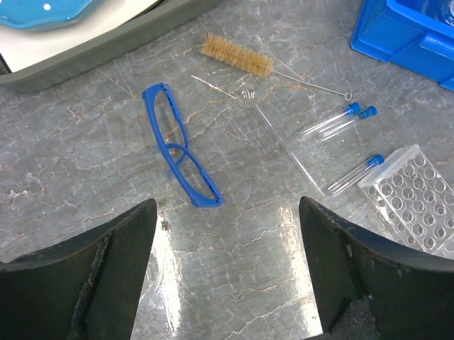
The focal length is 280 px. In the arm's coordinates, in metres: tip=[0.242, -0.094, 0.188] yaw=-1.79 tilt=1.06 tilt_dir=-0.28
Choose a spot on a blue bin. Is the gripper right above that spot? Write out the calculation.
Blue bin: pixel (398, 32)
Spot straight below the gripper: (215, 214)
Gap right in the picture ~ 0.209 m
Gap up in the picture ~ 0.206 m
Picture right, in the arm's axes = (cos(yaw), sin(yaw)) = (cos(-1.79), sin(-1.79)) = (-0.217, -0.976)
Picture up, in the arm's axes = (-sin(yaw), cos(yaw)) = (0.976, -0.217)
Move = gap right * picture right + gap up * picture up = 0.209 * (-0.217, -0.976) + 0.206 * (0.976, -0.217) = (0.156, -0.249) m
Target = tip + move = (0.242, -0.094) + (0.156, -0.249) = (0.398, -0.343) m
Length of the move = sqrt(0.156**2 + (-0.249)**2) = 0.294 m
Lined up (within 0.02 m)? 0.294 >= 0.02, so no
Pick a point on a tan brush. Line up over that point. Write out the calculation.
Tan brush: pixel (218, 47)
Spot straight below the gripper: (215, 214)
Gap right in the picture ~ 0.002 m
Gap up in the picture ~ 0.197 m
Picture right, in the arm's axes = (cos(yaw), sin(yaw)) = (cos(-1.79), sin(-1.79)) = (-0.217, -0.976)
Picture up, in the arm's axes = (-sin(yaw), cos(yaw)) = (0.976, -0.217)
Move = gap right * picture right + gap up * picture up = 0.002 * (-0.217, -0.976) + 0.197 * (0.976, -0.217) = (0.192, -0.045) m
Target = tip + move = (0.242, -0.094) + (0.192, -0.045) = (0.434, -0.139) m
Length of the move = sqrt(0.192**2 + (-0.045)**2) = 0.197 m
Lined up to begin with (within 0.02 m)? 0.197 >= 0.02, so no
